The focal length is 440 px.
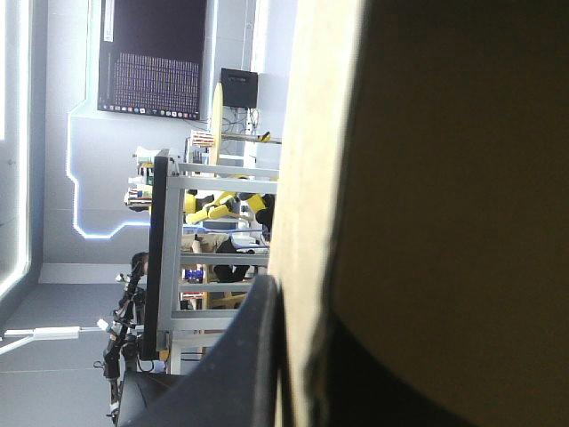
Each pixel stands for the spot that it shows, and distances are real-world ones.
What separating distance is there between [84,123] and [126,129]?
0.593m

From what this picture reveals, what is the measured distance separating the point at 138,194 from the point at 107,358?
127.0 centimetres

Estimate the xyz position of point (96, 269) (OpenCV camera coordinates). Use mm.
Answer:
(-2837, 1207, 6807)

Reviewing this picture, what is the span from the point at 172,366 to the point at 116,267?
206.82 inches

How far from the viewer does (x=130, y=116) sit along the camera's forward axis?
22.275 feet

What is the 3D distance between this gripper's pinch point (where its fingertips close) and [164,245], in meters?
1.830

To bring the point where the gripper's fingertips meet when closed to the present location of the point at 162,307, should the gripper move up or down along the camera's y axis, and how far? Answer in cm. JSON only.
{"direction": "down", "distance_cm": 47.0}

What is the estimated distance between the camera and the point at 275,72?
5791mm

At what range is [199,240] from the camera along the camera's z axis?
15.350 feet

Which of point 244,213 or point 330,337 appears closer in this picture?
point 330,337

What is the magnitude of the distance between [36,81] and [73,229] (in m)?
2.238

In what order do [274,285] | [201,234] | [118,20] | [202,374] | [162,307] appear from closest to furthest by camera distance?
[202,374] < [274,285] < [162,307] < [201,234] < [118,20]

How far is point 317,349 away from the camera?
0.264 feet

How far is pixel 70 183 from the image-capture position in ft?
22.213

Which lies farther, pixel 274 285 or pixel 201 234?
pixel 201 234

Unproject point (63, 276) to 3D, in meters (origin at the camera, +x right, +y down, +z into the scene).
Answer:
(-3.267, 1.273, 6.667)

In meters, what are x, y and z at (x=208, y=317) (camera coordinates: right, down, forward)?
(-0.314, 0.544, 1.908)

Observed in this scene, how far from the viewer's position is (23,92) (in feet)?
20.115

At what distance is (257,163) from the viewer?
5.969 meters

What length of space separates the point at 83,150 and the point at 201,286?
16.260 ft

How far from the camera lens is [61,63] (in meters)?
6.513

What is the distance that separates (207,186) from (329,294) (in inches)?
67.81

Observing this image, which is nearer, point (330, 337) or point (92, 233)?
point (330, 337)

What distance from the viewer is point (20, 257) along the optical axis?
21.229 feet

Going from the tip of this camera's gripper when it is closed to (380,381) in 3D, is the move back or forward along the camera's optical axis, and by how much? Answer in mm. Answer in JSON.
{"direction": "back", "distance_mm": 51}

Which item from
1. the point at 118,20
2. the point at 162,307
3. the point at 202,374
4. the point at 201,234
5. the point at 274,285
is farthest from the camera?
the point at 118,20

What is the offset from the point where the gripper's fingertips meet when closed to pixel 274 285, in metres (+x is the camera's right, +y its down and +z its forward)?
(-0.003, -0.008, -0.010)
